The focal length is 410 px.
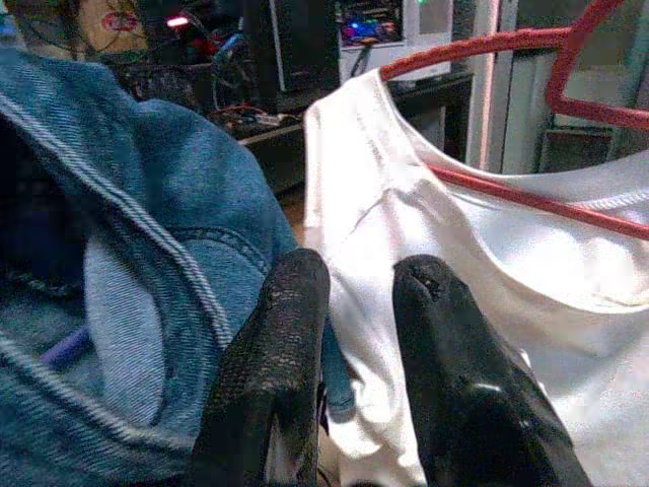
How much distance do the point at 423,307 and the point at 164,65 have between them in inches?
35.12

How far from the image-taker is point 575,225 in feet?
0.794

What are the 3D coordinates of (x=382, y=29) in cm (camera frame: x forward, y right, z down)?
(105.7, 14.1, -55.7)

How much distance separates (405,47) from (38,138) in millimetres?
1037

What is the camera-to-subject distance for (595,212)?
0.229 m

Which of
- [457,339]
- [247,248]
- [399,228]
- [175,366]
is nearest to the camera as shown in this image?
[457,339]

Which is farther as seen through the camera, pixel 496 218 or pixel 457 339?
pixel 496 218

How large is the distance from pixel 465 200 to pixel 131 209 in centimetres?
19.0

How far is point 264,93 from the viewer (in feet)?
2.479

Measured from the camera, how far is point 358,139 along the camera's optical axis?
0.234 meters

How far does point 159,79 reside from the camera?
79.1 centimetres

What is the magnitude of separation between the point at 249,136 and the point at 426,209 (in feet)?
1.787

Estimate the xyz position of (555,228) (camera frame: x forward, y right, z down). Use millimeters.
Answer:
(245, 136, -10)

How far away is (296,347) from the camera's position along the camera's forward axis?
0.067m

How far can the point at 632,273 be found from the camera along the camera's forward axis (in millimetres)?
230

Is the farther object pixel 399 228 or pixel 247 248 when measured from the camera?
pixel 399 228

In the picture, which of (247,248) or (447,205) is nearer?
(247,248)

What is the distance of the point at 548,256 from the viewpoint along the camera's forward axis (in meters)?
0.243

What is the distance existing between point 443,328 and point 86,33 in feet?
3.473

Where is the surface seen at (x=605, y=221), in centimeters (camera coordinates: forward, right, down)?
(22.6, 15.3, -1.3)

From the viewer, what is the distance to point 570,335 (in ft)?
0.787

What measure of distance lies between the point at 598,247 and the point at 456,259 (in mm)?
80

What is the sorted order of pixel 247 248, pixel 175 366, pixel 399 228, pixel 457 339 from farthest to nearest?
pixel 399 228 > pixel 247 248 > pixel 175 366 > pixel 457 339
